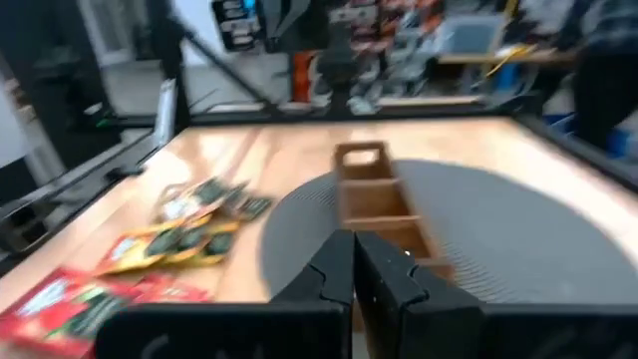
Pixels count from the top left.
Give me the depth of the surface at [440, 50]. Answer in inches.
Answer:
~79.2 in
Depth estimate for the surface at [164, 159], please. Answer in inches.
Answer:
~23.1 in
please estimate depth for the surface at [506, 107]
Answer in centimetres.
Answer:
~69.3 cm
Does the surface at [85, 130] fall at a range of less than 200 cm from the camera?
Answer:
Yes
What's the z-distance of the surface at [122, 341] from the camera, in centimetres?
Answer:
~3.7 cm
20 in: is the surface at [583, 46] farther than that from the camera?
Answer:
Yes
